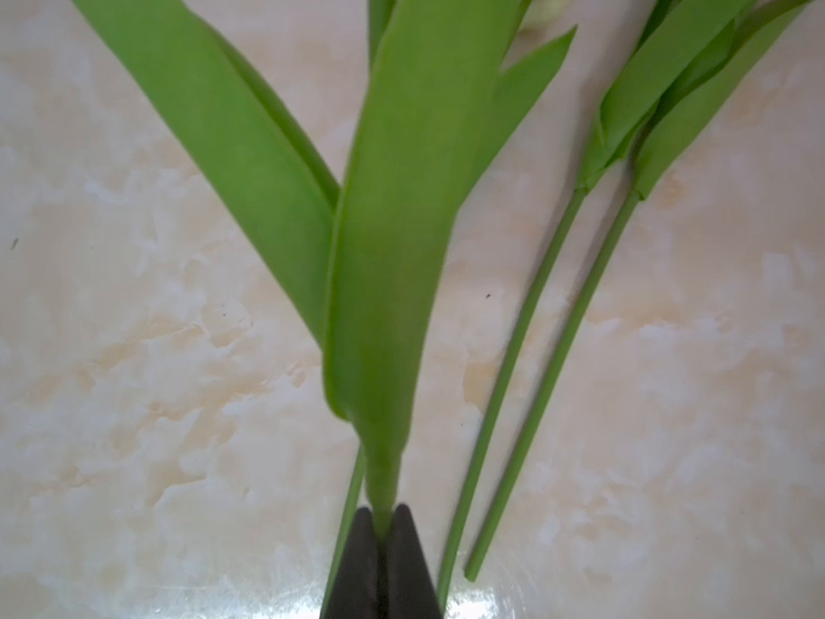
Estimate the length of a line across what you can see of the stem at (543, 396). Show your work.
Real span ≈ 16.7 cm
Edge pixels: (466, 576), (632, 191)
Span in pixels = √((632 - 466)² + (576 - 191)²) = 419 px
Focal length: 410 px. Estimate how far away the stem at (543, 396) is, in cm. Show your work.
Distance = focal length × real span / span in pixels = 410 × 16.7 / 419 = 16.3 cm
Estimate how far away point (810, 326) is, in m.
0.175
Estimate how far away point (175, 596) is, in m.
0.177
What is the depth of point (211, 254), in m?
0.177
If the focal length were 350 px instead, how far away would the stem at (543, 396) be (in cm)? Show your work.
Distance = focal length × real span / span in pixels = 350 × 16.7 / 419 = 13.9 cm
